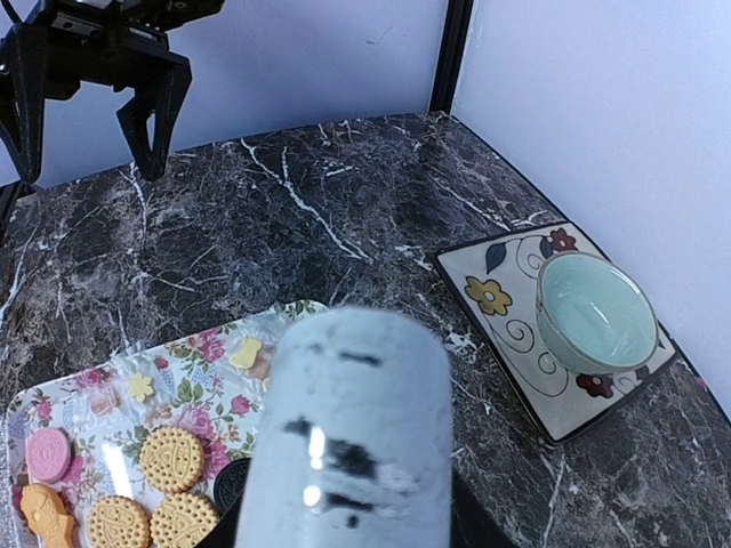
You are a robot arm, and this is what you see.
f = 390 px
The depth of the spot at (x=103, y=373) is 0.261 metres.
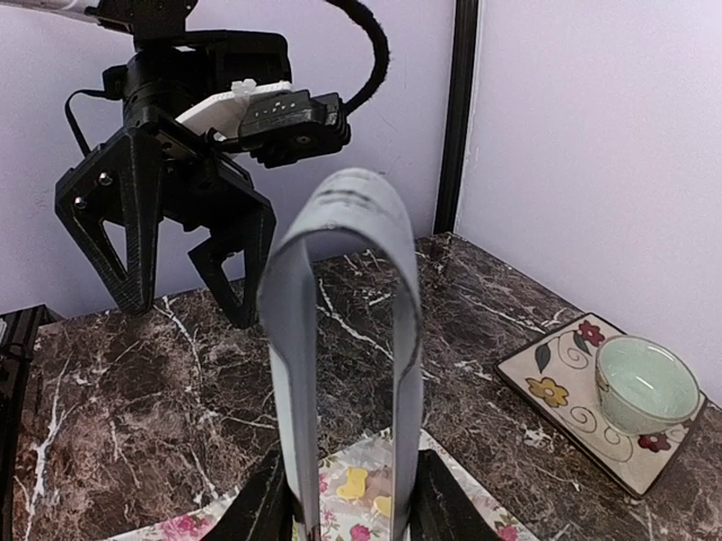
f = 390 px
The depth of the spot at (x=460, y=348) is 0.425 metres.
